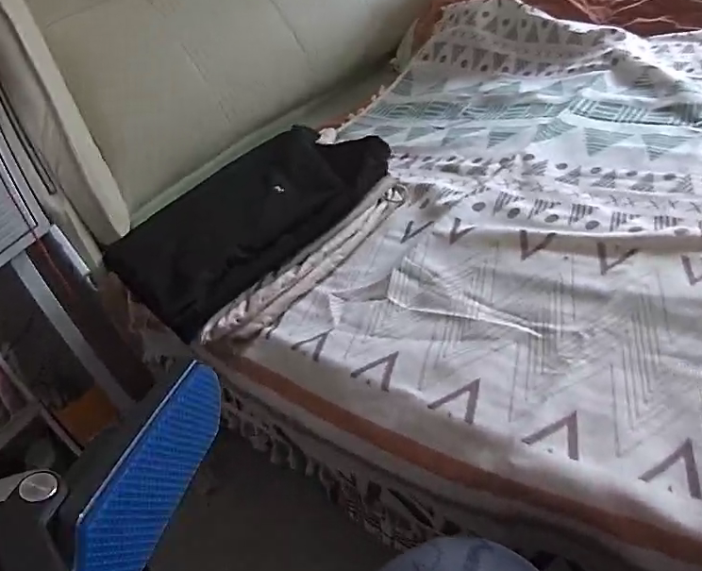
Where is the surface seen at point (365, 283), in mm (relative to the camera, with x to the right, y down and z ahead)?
(15, -2, 628)

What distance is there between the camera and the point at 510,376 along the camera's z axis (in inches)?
17.63

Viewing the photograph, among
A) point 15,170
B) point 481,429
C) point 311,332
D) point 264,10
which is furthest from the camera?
point 264,10

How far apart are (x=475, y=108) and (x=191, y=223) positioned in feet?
1.648

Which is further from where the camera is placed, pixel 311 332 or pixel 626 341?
pixel 311 332

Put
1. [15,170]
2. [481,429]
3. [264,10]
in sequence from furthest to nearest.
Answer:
1. [264,10]
2. [15,170]
3. [481,429]

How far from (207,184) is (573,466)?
2.103 ft

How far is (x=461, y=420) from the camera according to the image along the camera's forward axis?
429 mm

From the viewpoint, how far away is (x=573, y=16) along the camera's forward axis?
108.3 cm

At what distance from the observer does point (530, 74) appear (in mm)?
994

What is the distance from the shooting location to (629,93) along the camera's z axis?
0.783 meters

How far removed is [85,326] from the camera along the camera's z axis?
977mm

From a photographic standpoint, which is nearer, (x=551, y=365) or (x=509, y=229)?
(x=551, y=365)

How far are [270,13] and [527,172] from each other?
0.639 m

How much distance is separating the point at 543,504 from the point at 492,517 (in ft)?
0.198

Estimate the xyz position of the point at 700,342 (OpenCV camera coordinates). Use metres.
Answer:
(0.253, 0.049, 0.389)

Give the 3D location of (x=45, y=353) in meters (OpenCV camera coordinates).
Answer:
(-0.665, 0.165, 1.179)

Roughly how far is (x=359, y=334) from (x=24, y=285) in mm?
615

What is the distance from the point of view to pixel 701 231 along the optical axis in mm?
473

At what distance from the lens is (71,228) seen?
1.003 metres

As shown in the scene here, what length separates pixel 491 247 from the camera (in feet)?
1.960

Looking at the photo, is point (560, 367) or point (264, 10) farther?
point (264, 10)

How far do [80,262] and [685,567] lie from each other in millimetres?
1010
